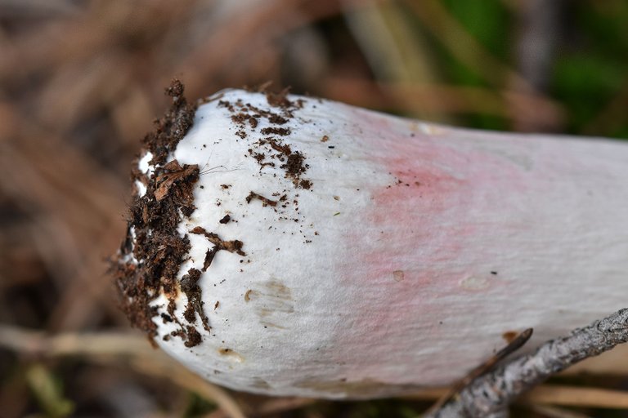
Q: What depth does the camera see the clump of soil @ [159, 229] at? A rough figure will do.
A: 8 centimetres
